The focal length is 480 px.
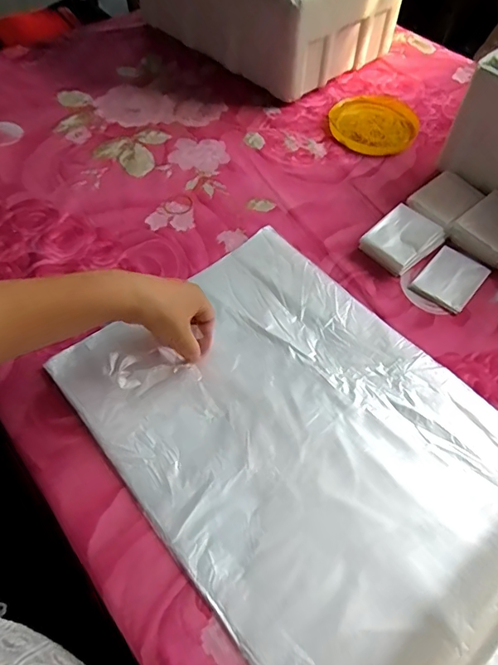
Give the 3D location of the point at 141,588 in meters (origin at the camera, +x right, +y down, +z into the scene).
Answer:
(-0.086, 0.204, 0.380)

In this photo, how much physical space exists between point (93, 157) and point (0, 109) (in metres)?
0.189

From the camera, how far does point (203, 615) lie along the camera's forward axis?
36.9 cm

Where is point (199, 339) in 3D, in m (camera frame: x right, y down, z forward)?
(-0.052, 0.007, 0.496)

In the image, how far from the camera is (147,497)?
1.359ft

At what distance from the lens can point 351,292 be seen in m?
0.551

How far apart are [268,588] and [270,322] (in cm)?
25.9

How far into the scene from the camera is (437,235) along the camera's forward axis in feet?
1.869

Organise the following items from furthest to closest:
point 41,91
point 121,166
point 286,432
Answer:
point 41,91
point 121,166
point 286,432

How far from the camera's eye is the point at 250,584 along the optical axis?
38.1 centimetres

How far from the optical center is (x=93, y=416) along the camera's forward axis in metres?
0.439

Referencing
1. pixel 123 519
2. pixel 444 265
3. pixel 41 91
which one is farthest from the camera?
pixel 41 91

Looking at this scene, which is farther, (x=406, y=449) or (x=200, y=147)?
(x=200, y=147)

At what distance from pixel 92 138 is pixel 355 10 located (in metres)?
0.429

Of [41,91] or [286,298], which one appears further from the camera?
[41,91]

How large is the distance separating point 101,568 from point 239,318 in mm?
270

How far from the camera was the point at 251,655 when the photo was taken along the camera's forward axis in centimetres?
35.3

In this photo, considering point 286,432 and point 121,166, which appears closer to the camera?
point 286,432

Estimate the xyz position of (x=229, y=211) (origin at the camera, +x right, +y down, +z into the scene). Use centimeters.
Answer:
(-2.6, -15.7, 62.0)

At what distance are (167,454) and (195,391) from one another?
0.216 feet

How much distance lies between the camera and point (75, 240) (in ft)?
1.943

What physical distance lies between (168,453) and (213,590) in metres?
0.121

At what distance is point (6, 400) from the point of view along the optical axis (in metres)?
0.458
